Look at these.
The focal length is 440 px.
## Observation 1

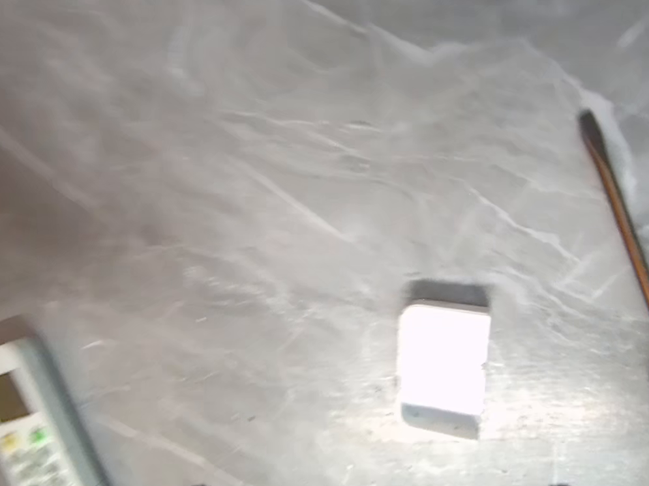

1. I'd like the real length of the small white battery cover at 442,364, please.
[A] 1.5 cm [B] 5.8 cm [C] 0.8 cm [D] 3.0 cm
[B] 5.8 cm
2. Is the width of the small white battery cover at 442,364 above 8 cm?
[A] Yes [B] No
[B] No
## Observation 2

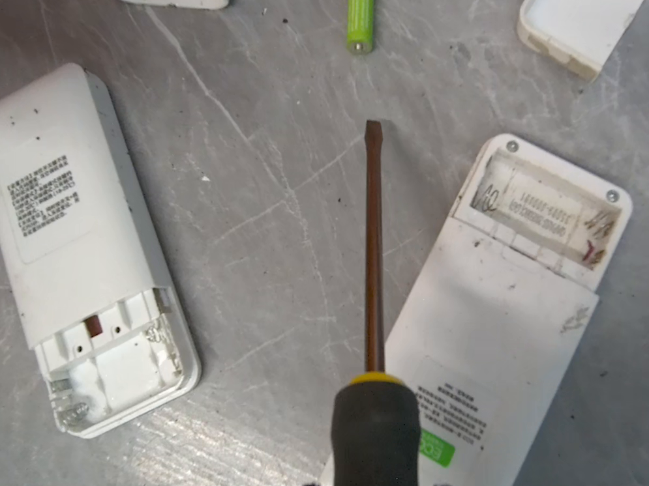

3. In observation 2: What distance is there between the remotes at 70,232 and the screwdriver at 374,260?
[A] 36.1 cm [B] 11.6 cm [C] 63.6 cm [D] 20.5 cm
[B] 11.6 cm
